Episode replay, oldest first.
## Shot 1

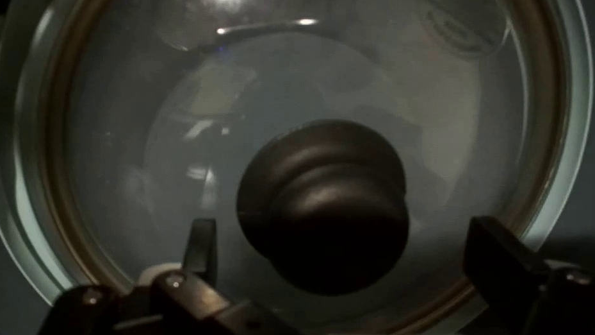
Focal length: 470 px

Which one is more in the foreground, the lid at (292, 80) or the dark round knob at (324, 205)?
dark round knob
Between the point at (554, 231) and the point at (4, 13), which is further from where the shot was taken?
point at (554, 231)
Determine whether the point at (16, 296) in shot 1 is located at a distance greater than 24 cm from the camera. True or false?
False
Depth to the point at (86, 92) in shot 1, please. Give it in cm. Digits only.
15.4
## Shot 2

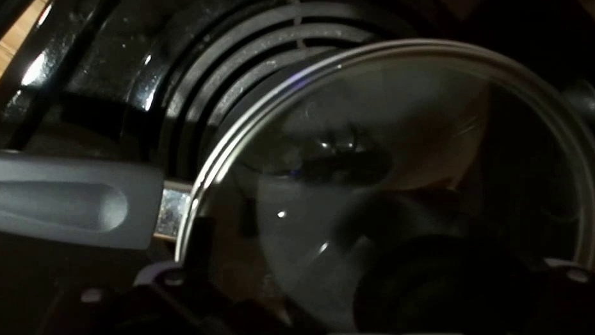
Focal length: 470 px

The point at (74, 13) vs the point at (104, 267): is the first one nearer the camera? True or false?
True
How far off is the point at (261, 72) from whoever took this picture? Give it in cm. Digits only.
26.5
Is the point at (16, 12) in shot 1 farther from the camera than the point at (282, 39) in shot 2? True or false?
False
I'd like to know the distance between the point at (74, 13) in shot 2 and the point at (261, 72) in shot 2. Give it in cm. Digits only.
10.4
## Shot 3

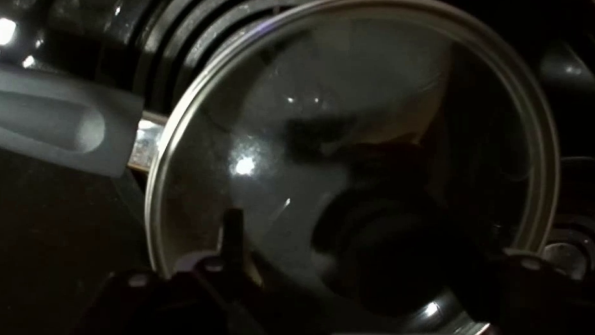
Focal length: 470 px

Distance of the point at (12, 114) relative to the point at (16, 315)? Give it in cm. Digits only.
19.3
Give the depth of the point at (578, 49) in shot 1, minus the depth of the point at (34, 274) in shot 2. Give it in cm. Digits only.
-10.0
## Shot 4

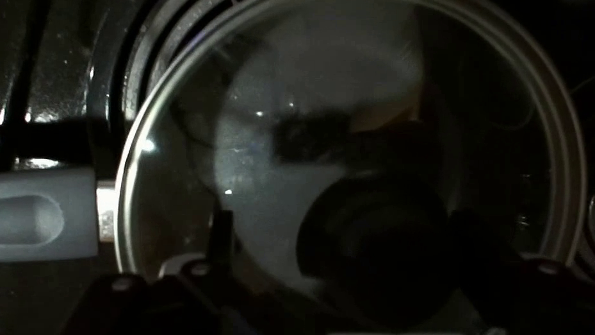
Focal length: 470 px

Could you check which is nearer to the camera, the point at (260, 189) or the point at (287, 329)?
point at (287, 329)
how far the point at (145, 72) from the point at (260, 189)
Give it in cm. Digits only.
11.8
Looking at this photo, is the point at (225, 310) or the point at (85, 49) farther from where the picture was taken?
point at (85, 49)
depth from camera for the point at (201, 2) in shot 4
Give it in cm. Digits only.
24.9
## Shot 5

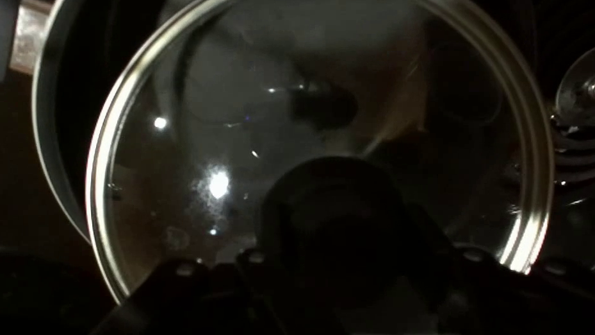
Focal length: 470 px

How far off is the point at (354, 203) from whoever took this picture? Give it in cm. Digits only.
15.7
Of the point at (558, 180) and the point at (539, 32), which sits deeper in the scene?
point at (558, 180)
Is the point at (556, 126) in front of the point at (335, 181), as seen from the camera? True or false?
False
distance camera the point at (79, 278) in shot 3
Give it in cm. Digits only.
30.2
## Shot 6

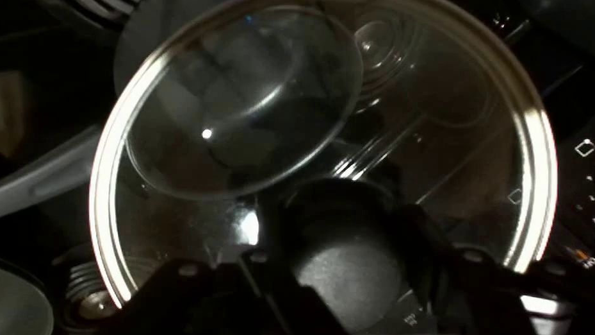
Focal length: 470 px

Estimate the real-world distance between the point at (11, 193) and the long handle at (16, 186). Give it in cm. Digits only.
0.6
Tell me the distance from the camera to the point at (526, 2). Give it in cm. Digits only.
54.3
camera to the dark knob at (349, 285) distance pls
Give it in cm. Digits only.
15.5
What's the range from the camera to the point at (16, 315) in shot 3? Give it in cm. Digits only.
30.0
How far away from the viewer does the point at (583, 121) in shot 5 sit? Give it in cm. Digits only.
32.4
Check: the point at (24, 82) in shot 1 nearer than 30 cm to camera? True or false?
True
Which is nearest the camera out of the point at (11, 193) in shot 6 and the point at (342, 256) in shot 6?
point at (342, 256) in shot 6
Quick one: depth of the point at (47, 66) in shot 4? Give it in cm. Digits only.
24.9
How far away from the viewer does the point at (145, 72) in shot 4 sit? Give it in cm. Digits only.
25.3
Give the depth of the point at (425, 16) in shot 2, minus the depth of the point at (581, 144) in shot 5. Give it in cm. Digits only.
-5.5
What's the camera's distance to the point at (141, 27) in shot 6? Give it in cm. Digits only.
33.2
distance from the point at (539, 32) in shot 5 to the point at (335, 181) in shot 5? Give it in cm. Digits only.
19.7
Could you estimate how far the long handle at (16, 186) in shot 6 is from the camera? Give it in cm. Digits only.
30.5
